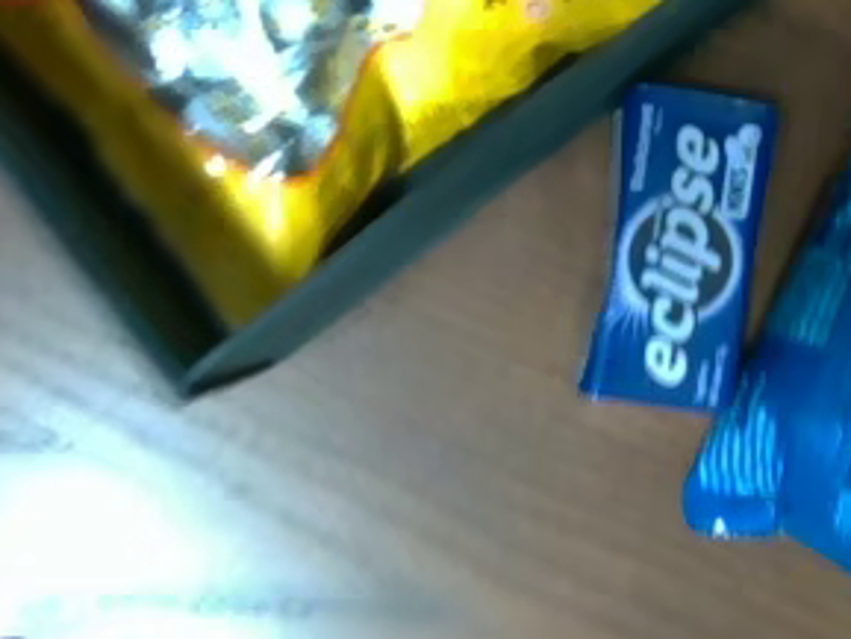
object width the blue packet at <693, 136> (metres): 0.034
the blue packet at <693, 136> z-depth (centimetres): 23.0
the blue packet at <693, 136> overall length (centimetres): 7.6
